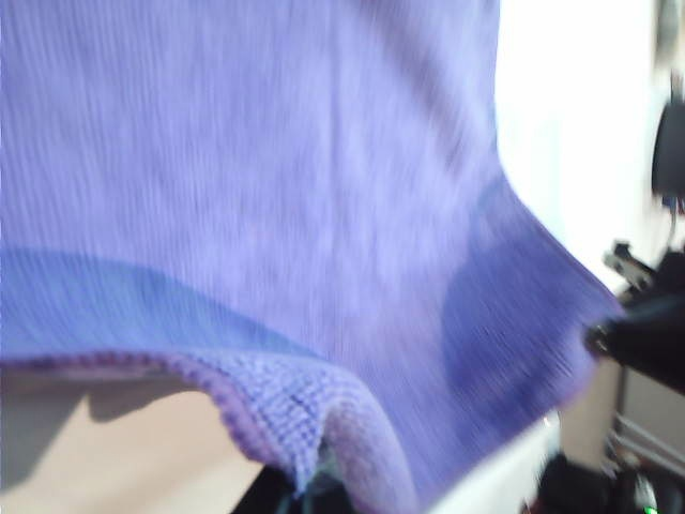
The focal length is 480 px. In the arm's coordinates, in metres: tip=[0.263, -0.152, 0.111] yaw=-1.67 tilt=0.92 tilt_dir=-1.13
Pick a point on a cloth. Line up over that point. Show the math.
Cloth: pixel (262, 208)
Where the gripper would land: (125, 365)
Error right in the picture ≈ 0.050 m
Error up in the picture ≈ 0.049 m
Picture right, in the arm's axes = (cos(yaw), sin(yaw)) = (cos(-1.67), sin(-1.67)) = (-0.099, -0.995)
Picture up, in the arm's axes = (-sin(yaw), cos(yaw)) = (0.995, -0.099)
Move = error right · picture right + error up · picture up = 0.050 · (-0.099, -0.995) + 0.049 · (0.995, -0.099) = (0.044, -0.055) m
Goal = tip + move = (0.263, -0.152) + (0.044, -0.055) = (0.307, -0.207) m
Distance to move = √(0.044² + (-0.055)²) = 0.070 m
Lined up before the move (within 0.02 m)? 0.070 ≥ 0.02, so no
